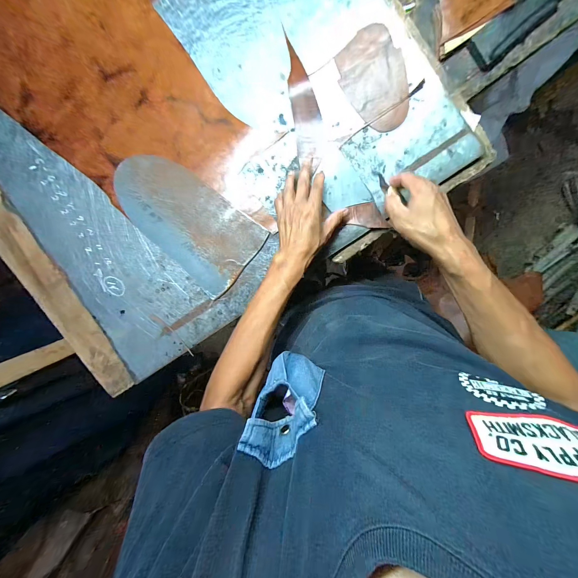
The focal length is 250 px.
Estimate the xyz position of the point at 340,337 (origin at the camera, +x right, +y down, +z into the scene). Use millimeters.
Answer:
(68, 63, 332)

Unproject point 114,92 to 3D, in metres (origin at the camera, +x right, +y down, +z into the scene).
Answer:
(-0.314, -0.353, 0.452)

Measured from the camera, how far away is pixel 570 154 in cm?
121.9

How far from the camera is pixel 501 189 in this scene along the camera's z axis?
1257 millimetres

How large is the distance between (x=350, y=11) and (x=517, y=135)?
4.086ft

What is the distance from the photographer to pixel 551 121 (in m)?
1.156

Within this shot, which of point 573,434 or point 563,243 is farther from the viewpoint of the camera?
point 563,243

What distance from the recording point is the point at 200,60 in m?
0.437

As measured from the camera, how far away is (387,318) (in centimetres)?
34.6

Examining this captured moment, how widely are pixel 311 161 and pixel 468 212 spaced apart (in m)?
1.150

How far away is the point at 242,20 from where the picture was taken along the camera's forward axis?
0.427m

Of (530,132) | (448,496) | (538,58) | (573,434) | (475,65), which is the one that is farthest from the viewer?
(530,132)

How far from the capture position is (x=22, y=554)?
2.540 feet

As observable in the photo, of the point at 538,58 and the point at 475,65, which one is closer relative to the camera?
the point at 475,65

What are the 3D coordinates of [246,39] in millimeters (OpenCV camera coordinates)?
(-73, -429, 432)

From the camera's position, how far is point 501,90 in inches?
33.82

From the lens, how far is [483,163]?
0.422 meters

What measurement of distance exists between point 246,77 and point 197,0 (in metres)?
0.143

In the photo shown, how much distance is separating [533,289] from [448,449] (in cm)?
137.1

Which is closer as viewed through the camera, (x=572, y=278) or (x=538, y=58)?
(x=538, y=58)

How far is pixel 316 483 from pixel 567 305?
168.5cm

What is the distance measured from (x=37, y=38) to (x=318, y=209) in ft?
1.908

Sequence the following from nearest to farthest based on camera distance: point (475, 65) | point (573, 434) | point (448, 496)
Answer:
point (448, 496)
point (573, 434)
point (475, 65)
